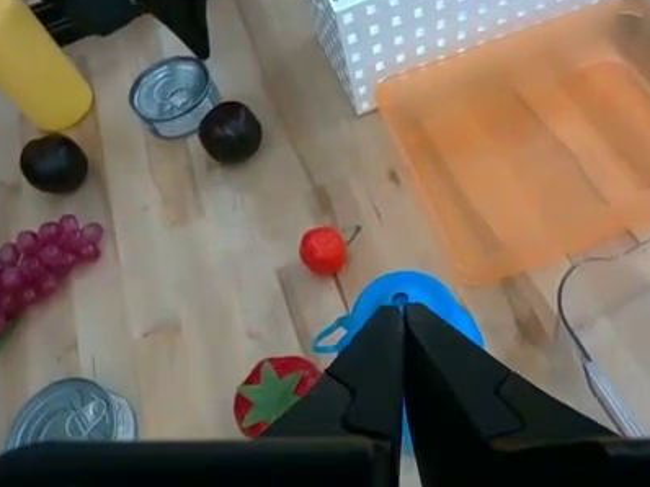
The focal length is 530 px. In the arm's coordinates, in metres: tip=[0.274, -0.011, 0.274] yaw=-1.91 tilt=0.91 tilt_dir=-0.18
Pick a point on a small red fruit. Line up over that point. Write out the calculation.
Small red fruit: pixel (281, 379)
Spot straight below the gripper: (462, 485)
Offset right in the picture: about -0.107 m
Offset up in the picture: about 0.058 m
Picture right, in the arm's axes = (cos(yaw), sin(yaw)) = (cos(-1.91), sin(-1.91)) = (-0.333, -0.943)
Picture up, in the arm's axes = (-sin(yaw), cos(yaw)) = (0.943, -0.333)
Move = offset right * picture right + offset up * picture up = -0.107 * (-0.333, -0.943) + 0.058 * (0.943, -0.333) = (0.090, 0.082) m
Target = tip + move = (0.274, -0.011) + (0.090, 0.082) = (0.364, 0.071) m
Length of the move = sqrt(0.090^2 + 0.082^2) = 0.122 m
Already lined up (within 0.02 m)? 0.122 >= 0.02, so no
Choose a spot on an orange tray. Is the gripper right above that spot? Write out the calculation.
Orange tray: pixel (578, 129)
Spot straight below the gripper: (462, 485)
Offset right in the picture: about 0.129 m
Offset up in the picture: about 0.288 m
Picture right, in the arm's axes = (cos(yaw), sin(yaw)) = (cos(-1.91), sin(-1.91)) = (-0.333, -0.943)
Picture up, in the arm's axes = (-sin(yaw), cos(yaw)) = (0.943, -0.333)
Move = offset right * picture right + offset up * picture up = 0.129 * (-0.333, -0.943) + 0.288 * (0.943, -0.333) = (0.229, -0.218) m
Target = tip + move = (0.274, -0.011) + (0.229, -0.218) = (0.503, -0.229) m
Length of the move = sqrt(0.229^2 + (-0.218)^2) = 0.316 m
Lined up (within 0.02 m)? 0.316 >= 0.02, so no
